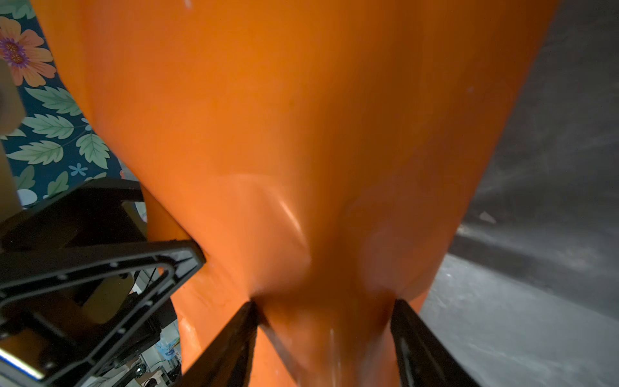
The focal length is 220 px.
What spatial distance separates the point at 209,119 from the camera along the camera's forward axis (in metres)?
0.06

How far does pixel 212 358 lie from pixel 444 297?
0.11 meters

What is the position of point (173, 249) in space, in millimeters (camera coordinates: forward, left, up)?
(108, 75, -29)

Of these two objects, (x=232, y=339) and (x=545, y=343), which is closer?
(x=232, y=339)

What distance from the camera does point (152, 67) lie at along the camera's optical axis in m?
0.06

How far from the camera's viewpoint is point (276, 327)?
0.08 m

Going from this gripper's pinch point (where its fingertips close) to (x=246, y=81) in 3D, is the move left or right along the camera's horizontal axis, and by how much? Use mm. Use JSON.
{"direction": "left", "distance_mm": 16}

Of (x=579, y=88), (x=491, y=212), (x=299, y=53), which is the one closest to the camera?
(x=299, y=53)

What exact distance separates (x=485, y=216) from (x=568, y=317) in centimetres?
4.9

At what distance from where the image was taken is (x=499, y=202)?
8.9 centimetres

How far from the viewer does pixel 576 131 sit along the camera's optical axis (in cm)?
7.1

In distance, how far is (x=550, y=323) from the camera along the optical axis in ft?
0.30

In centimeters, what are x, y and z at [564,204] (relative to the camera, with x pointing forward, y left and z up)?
(7.8, -8.7, -0.6)

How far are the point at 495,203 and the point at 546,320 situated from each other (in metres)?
0.05

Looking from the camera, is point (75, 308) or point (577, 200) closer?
point (577, 200)

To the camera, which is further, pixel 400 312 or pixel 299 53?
pixel 400 312

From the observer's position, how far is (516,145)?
81 millimetres

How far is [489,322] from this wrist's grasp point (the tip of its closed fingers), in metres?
0.09

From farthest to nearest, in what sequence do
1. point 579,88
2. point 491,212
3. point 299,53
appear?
point 491,212
point 579,88
point 299,53

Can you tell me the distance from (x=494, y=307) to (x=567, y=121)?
81 millimetres

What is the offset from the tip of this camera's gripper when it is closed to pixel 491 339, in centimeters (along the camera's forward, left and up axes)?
(1.6, -8.6, -2.2)

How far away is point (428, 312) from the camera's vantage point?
12.6 centimetres

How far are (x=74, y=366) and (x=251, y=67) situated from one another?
15.0cm

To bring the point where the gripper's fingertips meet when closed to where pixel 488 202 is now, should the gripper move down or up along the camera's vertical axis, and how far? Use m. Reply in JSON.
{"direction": "up", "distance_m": 0.044}

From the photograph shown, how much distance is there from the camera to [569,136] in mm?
72

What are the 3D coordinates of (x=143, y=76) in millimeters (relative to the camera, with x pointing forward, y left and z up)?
(64, 53, 31)
